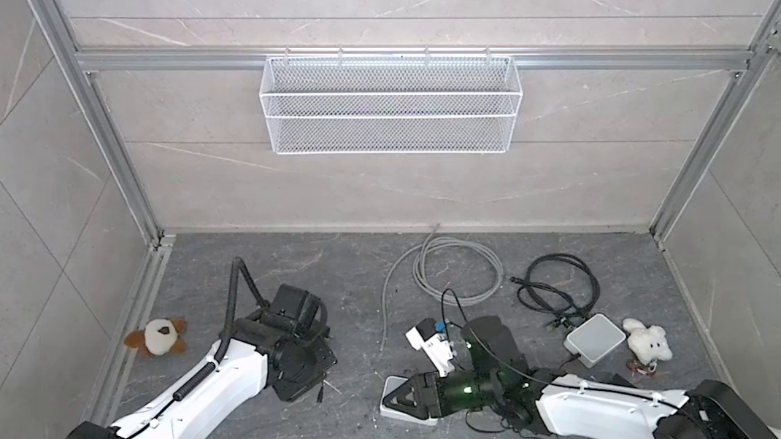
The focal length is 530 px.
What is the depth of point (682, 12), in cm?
90.1
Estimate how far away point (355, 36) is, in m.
0.926
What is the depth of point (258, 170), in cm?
114.9
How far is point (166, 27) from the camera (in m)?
0.910
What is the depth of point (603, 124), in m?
1.065
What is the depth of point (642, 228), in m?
1.281
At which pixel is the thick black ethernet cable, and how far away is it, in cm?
(560, 284), 113.1 cm
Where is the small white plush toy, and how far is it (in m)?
(649, 343), 1.002 m
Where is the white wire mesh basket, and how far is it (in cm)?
(294, 91), 94.1 cm
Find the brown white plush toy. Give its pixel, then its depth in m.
(160, 337), 1.014 m
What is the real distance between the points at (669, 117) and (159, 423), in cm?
105.6
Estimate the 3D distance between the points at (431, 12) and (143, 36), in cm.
49.9
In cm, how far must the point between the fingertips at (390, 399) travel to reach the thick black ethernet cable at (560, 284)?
49.8
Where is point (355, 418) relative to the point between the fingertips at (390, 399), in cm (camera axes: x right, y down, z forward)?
-5.9, 5.5, 9.2
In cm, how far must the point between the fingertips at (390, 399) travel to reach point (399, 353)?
18.9
